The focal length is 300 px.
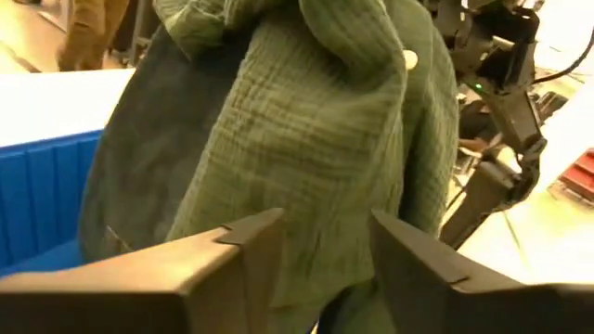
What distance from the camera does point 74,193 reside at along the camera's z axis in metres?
0.469

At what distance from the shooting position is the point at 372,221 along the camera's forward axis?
9.8 centimetres

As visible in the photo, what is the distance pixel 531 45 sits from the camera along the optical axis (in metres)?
0.295

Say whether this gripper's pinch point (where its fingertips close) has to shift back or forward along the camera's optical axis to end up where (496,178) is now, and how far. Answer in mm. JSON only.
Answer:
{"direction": "forward", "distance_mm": 393}

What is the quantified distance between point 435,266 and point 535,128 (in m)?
0.472

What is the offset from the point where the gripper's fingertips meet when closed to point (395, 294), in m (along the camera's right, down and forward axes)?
(0.016, 0.015, -0.028)

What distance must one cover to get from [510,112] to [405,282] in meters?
0.405

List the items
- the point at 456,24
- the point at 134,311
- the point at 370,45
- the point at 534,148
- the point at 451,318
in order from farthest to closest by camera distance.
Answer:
the point at 534,148
the point at 456,24
the point at 370,45
the point at 451,318
the point at 134,311

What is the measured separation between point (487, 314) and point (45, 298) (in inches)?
2.41

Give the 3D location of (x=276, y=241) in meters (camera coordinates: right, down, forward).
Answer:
(-0.006, 0.019, 0.078)

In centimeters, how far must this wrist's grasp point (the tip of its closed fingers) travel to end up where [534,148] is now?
47.4

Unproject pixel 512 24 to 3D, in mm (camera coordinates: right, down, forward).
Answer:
(213, -145, 297)

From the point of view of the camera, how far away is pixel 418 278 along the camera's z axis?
6.9 cm

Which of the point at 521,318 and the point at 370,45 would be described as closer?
the point at 521,318

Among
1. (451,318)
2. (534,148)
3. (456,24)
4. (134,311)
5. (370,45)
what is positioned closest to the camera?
(134,311)

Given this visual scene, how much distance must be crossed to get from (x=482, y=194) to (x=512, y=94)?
22.7 centimetres

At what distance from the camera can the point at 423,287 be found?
0.066 metres

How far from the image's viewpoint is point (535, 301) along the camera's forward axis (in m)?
0.038

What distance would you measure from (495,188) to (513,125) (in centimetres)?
14.7

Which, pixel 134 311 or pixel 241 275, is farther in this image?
pixel 241 275

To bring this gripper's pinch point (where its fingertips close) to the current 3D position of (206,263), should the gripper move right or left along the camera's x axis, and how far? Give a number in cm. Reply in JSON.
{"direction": "left", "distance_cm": 2.8}

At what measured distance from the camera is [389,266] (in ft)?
0.278

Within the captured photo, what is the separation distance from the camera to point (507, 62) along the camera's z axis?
0.313 meters

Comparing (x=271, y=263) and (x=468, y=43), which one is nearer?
(x=271, y=263)

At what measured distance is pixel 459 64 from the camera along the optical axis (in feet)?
1.026

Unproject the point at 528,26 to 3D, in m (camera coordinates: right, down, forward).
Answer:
(0.223, -0.140, 0.289)
